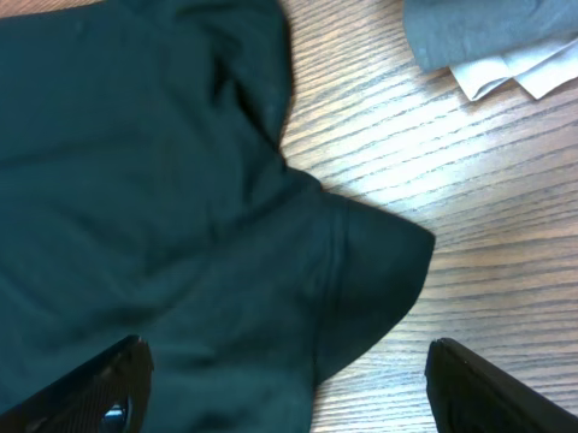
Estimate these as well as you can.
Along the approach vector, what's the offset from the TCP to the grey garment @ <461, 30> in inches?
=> 4.7 inches
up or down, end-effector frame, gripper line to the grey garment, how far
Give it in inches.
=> up 2.9 inches
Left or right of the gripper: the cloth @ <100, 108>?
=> left
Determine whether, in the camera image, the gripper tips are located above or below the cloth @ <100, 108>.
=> below
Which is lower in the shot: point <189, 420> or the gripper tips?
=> point <189, 420>
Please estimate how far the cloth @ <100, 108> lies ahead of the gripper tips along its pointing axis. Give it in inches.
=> 10.3 inches
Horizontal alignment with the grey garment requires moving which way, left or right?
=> right
